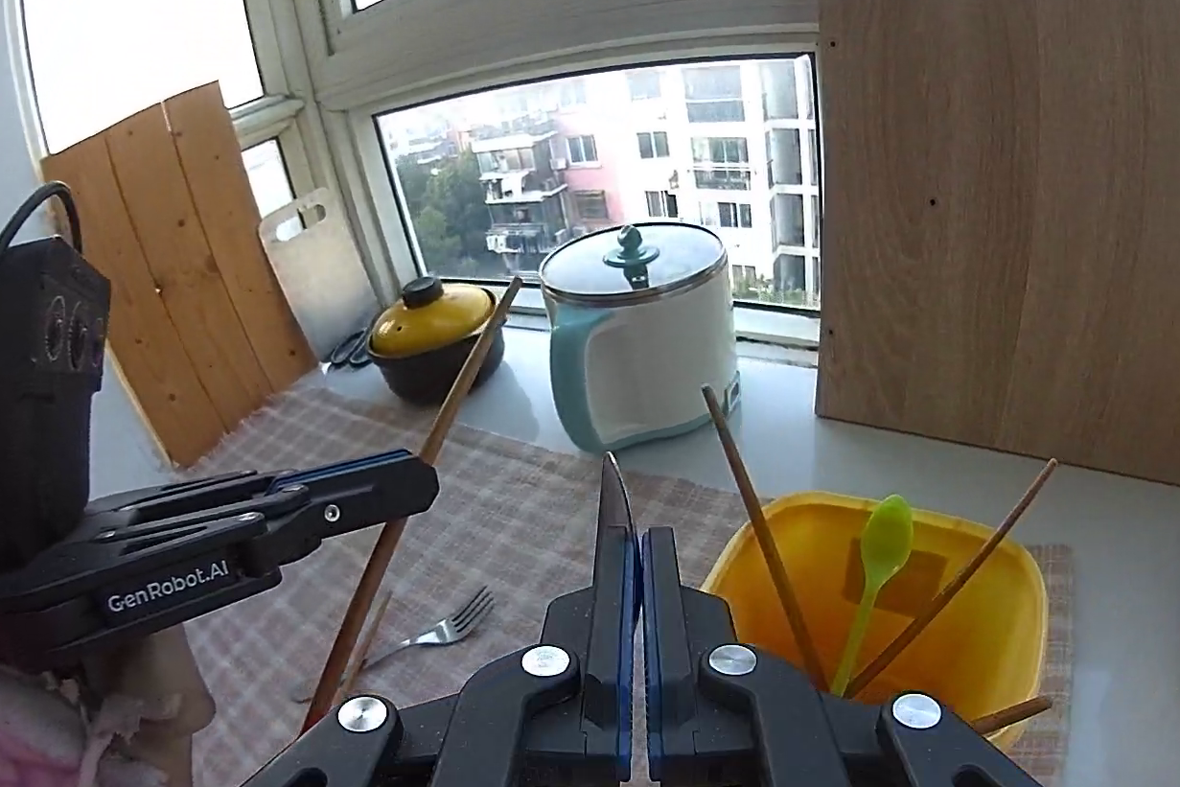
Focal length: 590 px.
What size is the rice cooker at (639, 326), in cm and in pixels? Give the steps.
Physical size ≈ 18.4 cm
Edge pixels: (629, 226), (652, 438)
Size in pixels = √((652 - 629)² + (438 - 226)²) = 213 px
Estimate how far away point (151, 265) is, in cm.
52.5
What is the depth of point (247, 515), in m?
0.121
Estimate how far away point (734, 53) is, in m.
0.488
